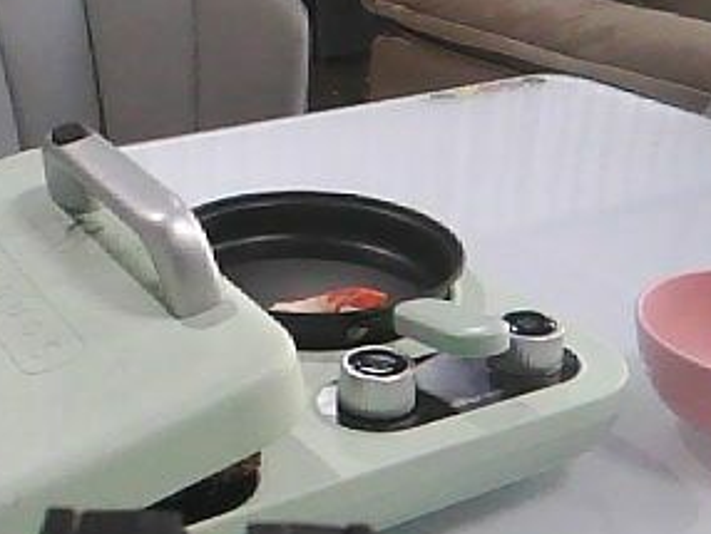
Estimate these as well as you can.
Seen from the camera, the point at column 374, row 450 lies at a depth of 50.8 centimetres.
Seen from the camera, the point at column 232, row 376 lies at a depth of 44.7 centimetres.
Seen from the camera, the point at column 31, row 55 lies at a depth of 141.8 centimetres.
Seen from the camera, the point at column 289, row 13 lies at a depth of 145.8 centimetres.
Seen from the camera, the point at column 242, row 398 lies at a depth of 44.6 centimetres.
Seen from the camera, the point at column 615, row 170 lies at a depth of 101.1 centimetres.
From where the picture was taken, the point at column 83, row 324 is about 48.1 centimetres away.
Taking depth into account, the point at column 31, row 55 and the point at column 242, row 398 are 107.3 centimetres apart.
